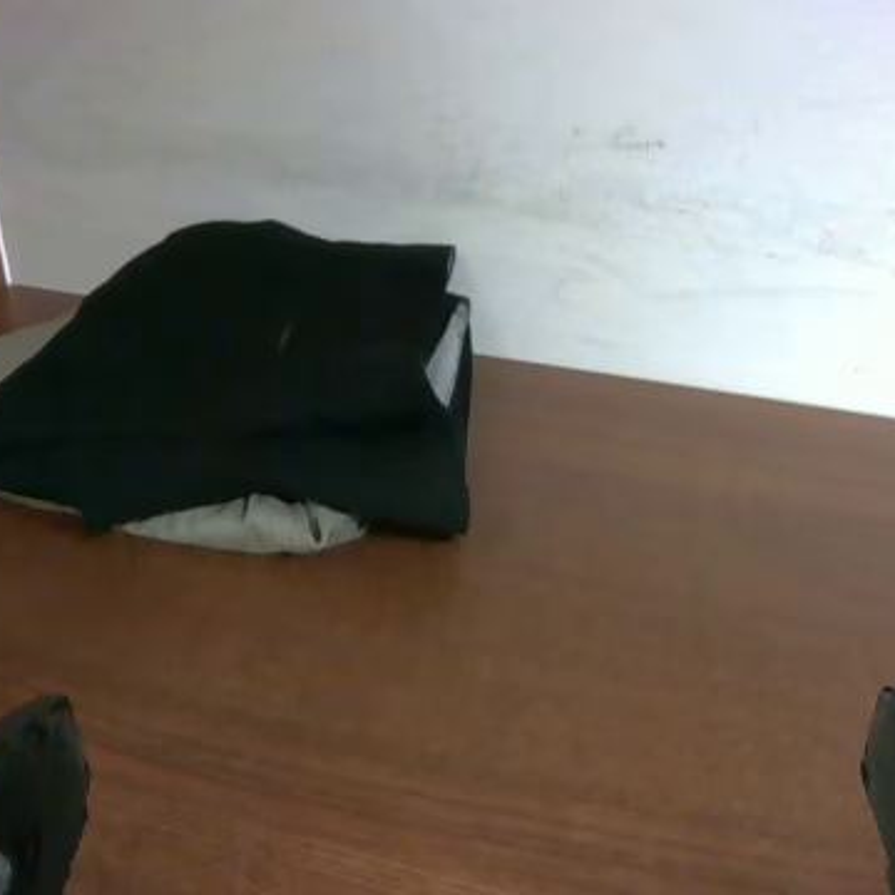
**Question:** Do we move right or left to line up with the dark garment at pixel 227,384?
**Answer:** left

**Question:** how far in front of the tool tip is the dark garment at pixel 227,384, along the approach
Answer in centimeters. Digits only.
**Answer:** 35.3

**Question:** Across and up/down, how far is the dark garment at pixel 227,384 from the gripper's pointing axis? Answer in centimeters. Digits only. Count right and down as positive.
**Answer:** (-14.4, 9.5)

